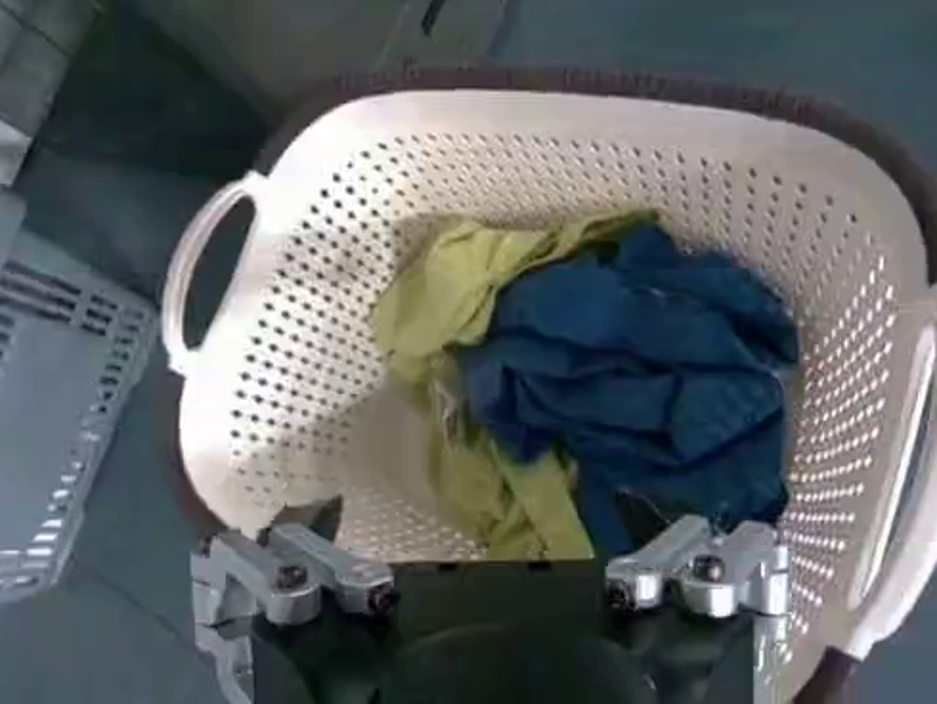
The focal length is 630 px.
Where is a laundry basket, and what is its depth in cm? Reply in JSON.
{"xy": [775, 182], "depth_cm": 34.5}
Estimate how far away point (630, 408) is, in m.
0.450
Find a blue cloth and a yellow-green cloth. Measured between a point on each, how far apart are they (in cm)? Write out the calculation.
Blue cloth: pixel (639, 345), depth ~ 45.3 cm
Yellow-green cloth: pixel (513, 504), depth ~ 48.2 cm
Offset in the image plane ~ 14.9 cm
Depth offset = 48.2 - 45.3 = 2.9 cm
Distance = sqrt(offset in the image plane**2 + depth offset**2) = sqrt(14.9**2 + 2.9**2) = 15.2 cm
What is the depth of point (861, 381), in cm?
32.6
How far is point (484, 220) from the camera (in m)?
0.523
